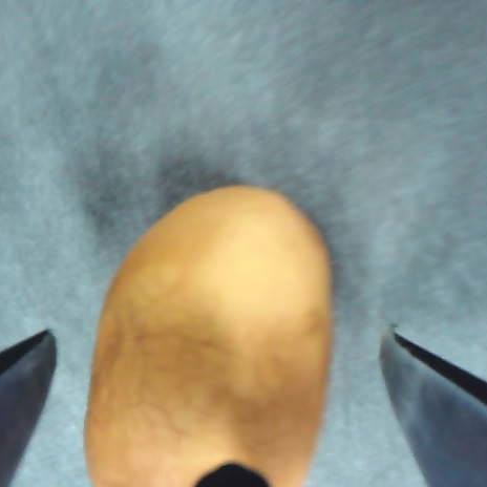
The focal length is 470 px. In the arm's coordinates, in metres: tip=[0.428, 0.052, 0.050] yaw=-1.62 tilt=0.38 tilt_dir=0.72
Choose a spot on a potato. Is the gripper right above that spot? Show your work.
Potato: pixel (212, 337)
Going straight down, the gripper lands at: (229, 364)
Offset right in the image ~ 0.003 m
Offset up in the image ~ 0.014 m
Image right, in the arm's axes = (cos(yaw), sin(yaw)) = (cos(-1.62), sin(-1.62)) = (-0.049, -0.999)
Image up, in the arm's axes = (-sin(yaw), cos(yaw)) = (0.999, -0.049)
Move = offset right * image right + offset up * image up = 0.003 * (-0.049, -0.999) + 0.014 * (0.999, -0.049) = (0.014, -0.004) m
Goal = tip + move = (0.428, 0.052) + (0.014, -0.004) = (0.442, 0.048) m
Length of the move = sqrt(0.014**2 + (-0.004)**2) = 0.015 m
Lined up (within 0.02 m)? 0.015 < 0.02, so yes
